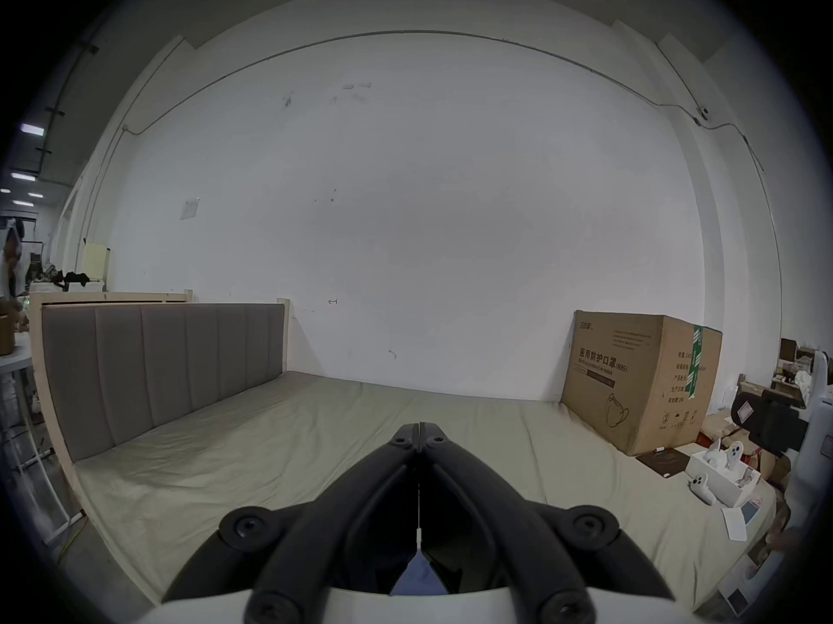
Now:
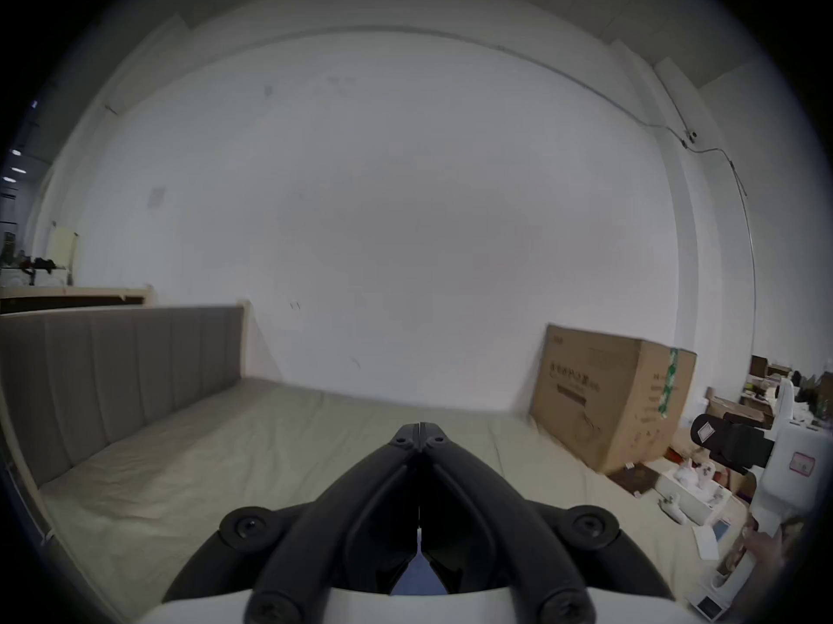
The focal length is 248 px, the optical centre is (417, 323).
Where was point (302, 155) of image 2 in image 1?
[331, 163]
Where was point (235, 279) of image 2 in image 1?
[275, 280]
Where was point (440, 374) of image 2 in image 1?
[473, 363]
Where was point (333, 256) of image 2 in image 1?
[367, 254]
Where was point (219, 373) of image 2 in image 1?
[262, 367]
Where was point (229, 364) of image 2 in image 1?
[272, 359]
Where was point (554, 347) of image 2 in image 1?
[583, 333]
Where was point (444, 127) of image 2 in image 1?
[463, 128]
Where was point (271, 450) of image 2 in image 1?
[314, 430]
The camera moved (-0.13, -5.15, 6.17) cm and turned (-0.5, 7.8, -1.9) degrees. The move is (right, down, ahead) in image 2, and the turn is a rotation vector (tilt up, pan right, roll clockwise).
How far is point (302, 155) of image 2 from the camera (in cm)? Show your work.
Same point in image 1: (331, 163)
Lens distortion: too large to triangulate
Depth by eye ~ 105.2 cm
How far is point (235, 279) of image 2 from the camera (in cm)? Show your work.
Same point in image 1: (275, 280)
Lens distortion: too large to triangulate
Depth by eye ~ 105.6 cm
